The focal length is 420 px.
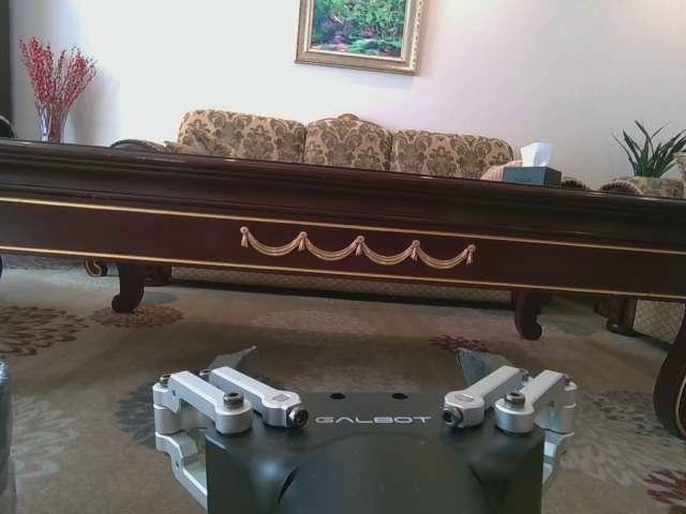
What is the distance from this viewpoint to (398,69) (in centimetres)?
278.8

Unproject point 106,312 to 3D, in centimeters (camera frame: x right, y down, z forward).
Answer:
(-82.2, 18.7, 149.0)

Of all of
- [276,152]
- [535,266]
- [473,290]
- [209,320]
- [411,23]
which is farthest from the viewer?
[411,23]

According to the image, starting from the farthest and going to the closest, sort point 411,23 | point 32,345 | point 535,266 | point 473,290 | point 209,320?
point 411,23 > point 473,290 > point 209,320 > point 32,345 > point 535,266

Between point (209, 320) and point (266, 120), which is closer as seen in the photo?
point (209, 320)

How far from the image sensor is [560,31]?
9.209 feet

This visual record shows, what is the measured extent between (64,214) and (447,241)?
2.388 feet

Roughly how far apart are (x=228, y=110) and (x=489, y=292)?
6.576ft

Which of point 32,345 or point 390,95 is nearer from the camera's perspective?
point 32,345

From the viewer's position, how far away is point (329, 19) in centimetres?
273.0

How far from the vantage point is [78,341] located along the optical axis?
3.921 feet

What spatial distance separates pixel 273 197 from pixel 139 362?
24.63 inches

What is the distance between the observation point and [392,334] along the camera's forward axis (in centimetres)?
152.0

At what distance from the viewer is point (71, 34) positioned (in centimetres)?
267.4

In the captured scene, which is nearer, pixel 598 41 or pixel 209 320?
pixel 209 320

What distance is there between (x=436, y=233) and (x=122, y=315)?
1183mm

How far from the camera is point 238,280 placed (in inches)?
78.17

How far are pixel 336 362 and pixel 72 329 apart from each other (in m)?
0.825

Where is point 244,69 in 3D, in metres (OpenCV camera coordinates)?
(-0.609, -1.258, 2.756)

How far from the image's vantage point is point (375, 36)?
2.756 metres

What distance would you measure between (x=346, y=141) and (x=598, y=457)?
2.110m

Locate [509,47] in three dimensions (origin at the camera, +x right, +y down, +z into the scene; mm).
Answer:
(1159, -1431, 2807)

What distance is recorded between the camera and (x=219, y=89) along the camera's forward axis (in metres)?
2.764
